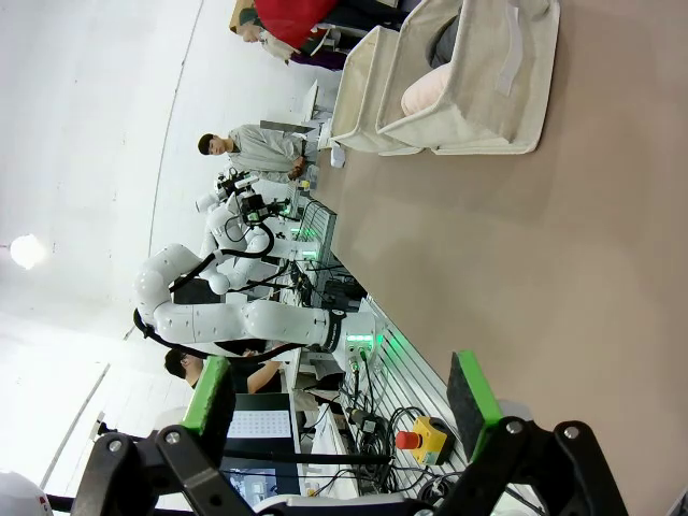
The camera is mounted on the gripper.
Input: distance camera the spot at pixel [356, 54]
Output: approximately 0.81 meters
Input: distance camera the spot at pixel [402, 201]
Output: approximately 0.76 meters
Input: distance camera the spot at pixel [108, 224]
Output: approximately 4.57 meters
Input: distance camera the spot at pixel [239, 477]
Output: approximately 1.10 meters
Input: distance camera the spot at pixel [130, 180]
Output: approximately 4.51 meters
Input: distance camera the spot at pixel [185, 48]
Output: approximately 4.09 meters
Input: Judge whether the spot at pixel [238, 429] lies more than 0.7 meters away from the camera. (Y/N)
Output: Y
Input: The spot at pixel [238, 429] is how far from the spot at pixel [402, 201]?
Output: approximately 1.00 meters
